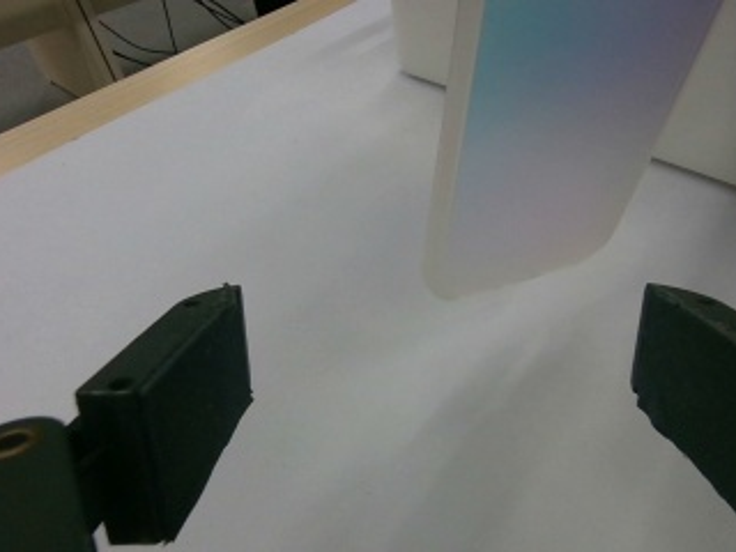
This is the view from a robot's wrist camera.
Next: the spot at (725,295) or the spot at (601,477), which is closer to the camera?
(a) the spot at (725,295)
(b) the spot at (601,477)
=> b
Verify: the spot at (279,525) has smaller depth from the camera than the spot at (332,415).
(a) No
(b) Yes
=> b
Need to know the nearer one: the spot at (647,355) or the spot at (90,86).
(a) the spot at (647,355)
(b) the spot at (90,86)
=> a
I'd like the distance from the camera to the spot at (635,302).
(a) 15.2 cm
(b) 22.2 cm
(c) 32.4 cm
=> b
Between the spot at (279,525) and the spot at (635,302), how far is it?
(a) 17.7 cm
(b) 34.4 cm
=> a
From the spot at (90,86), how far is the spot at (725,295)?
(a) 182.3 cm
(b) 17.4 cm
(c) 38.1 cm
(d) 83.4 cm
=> a
